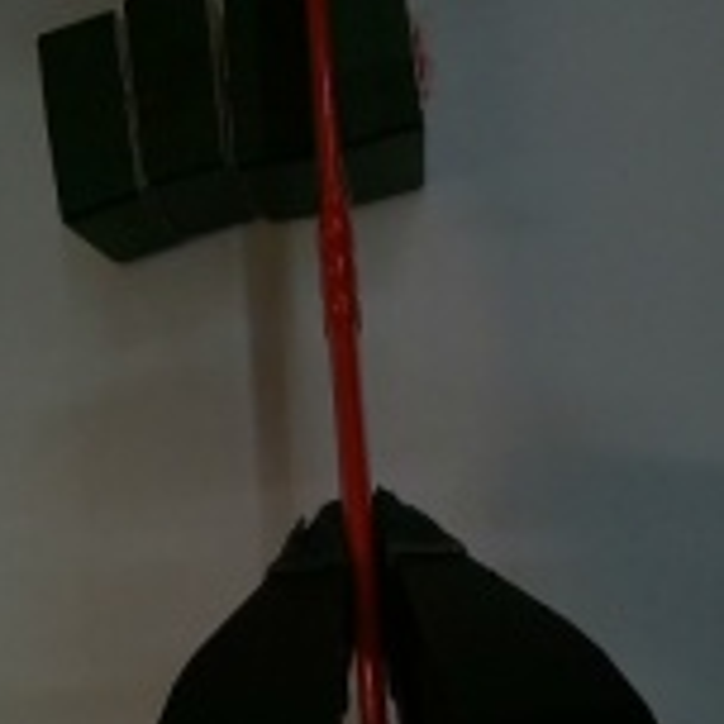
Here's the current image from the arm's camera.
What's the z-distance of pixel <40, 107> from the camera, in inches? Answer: Approximately 9.2 inches.
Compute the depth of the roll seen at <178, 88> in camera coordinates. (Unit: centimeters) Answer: Roughly 18.7 centimeters.
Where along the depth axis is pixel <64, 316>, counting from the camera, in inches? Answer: Pixel <64, 316> sits about 8.8 inches away.
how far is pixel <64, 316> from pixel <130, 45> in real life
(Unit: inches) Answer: My estimate is 2.7 inches.
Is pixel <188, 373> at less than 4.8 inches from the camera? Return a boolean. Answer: false
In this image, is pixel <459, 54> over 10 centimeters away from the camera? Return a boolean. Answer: true
